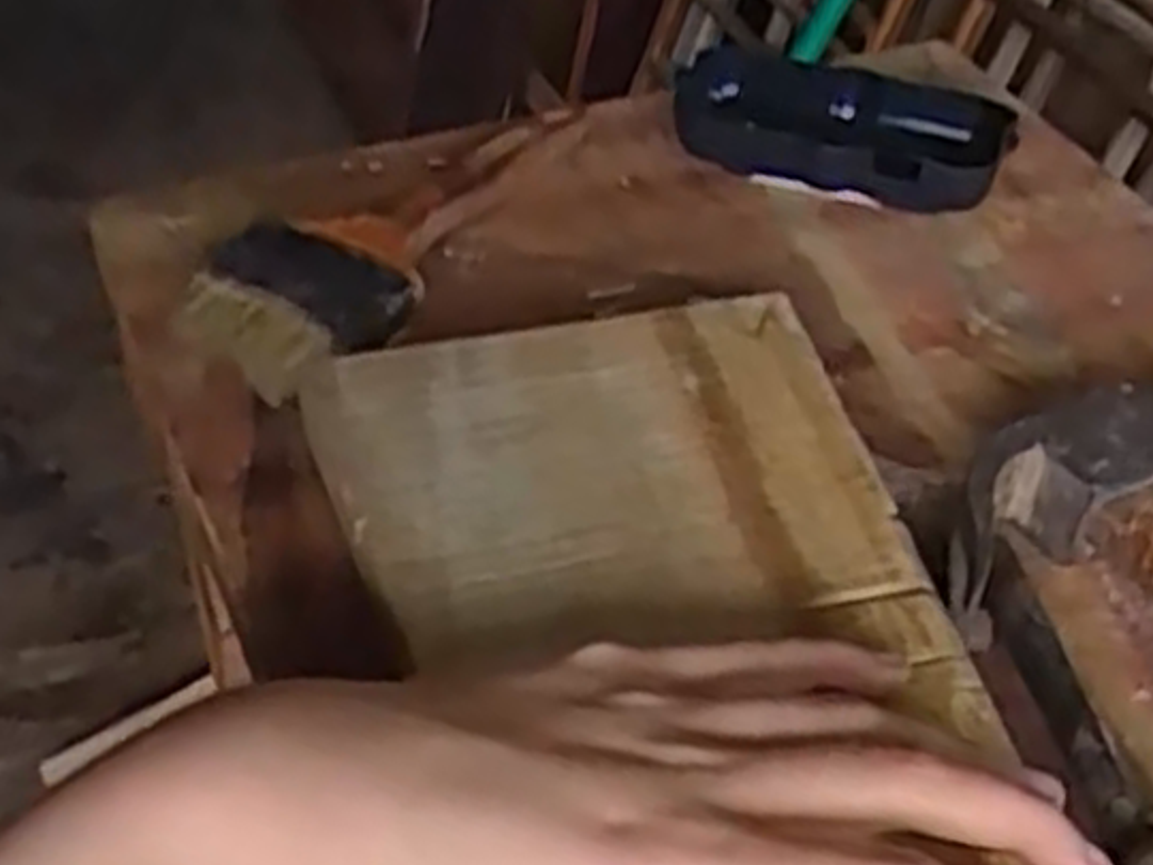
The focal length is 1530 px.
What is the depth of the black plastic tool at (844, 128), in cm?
51.6
